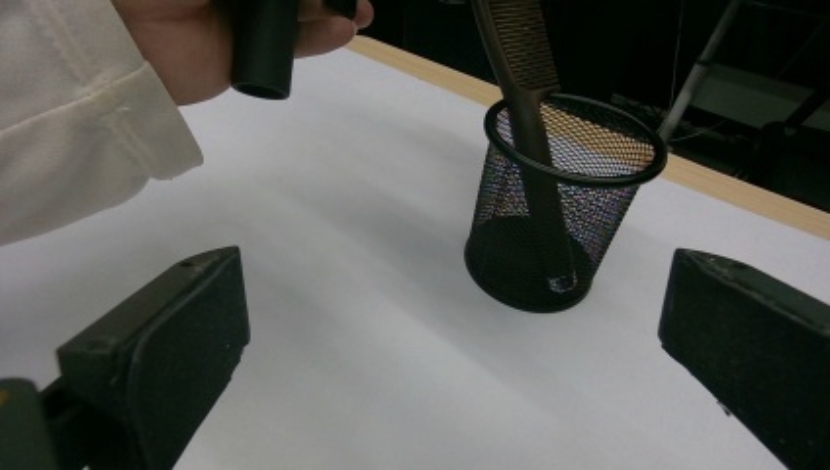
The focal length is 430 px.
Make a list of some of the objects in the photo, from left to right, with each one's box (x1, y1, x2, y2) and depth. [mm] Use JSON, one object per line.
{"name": "black mesh pen holder", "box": [464, 94, 668, 313], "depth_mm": 241}
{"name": "black comb", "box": [472, 0, 576, 290], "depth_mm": 220}

